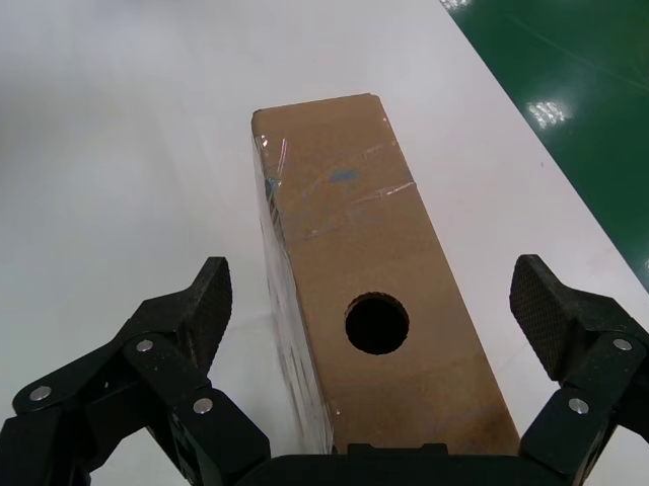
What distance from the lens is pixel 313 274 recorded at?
0.147 meters

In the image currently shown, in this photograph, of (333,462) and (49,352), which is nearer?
(333,462)

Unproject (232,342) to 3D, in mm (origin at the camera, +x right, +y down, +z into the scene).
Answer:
(-74, 81, 363)

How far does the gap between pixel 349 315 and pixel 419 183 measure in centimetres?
30.8

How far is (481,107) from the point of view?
18.74 inches

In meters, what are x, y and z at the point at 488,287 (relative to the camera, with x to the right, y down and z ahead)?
(0.146, 0.039, 0.386)

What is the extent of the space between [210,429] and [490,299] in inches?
13.67

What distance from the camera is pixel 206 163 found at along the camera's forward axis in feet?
1.437

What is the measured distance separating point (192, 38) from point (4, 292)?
1.068 ft

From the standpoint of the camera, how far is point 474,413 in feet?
0.422

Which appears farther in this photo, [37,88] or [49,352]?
[37,88]

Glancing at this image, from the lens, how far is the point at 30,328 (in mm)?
365

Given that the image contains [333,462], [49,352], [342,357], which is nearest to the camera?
[333,462]

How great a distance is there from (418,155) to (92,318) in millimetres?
332

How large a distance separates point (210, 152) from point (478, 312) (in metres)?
0.295

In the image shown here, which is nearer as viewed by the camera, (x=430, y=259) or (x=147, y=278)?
(x=430, y=259)

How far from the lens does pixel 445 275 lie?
148mm

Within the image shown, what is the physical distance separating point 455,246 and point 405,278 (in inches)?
10.73

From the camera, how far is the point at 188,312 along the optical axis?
0.379 feet

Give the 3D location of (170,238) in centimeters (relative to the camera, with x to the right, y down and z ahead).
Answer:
(-13.7, -0.4, 40.2)

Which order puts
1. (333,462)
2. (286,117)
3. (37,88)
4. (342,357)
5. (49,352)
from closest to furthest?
(333,462) < (342,357) < (286,117) < (49,352) < (37,88)

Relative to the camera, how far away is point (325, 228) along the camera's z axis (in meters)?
0.155

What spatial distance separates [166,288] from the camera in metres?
0.381
